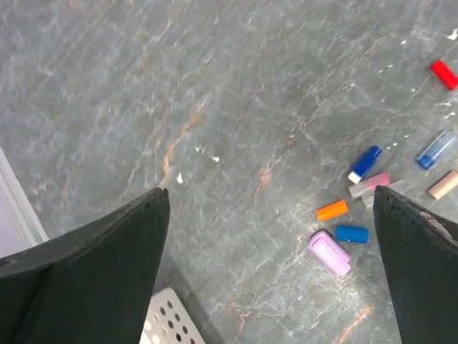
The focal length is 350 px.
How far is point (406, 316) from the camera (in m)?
0.113
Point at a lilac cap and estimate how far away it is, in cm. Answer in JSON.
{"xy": [329, 252], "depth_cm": 33.8}
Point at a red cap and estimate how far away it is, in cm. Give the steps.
Position in the image: (446, 75)
Edges: (434, 63), (456, 87)
Span in pixels = √((456 - 434)² + (87 - 63)²) = 33 px
Actual span ≈ 3.1 cm
Distance from the camera = focal length × actual span / span in pixels = 350 × 3.1 / 33 = 32.9 cm
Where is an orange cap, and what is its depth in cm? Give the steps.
Position in the image: (331, 211)
Edges: (317, 217), (347, 204)
Span in pixels = √((347 - 317)² + (217 - 204)²) = 33 px
Actual span ≈ 3.2 cm
Distance from the camera = focal length × actual span / span in pixels = 350 × 3.2 / 33 = 33.9 cm
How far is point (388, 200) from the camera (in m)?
0.129
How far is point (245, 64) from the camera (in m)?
0.373
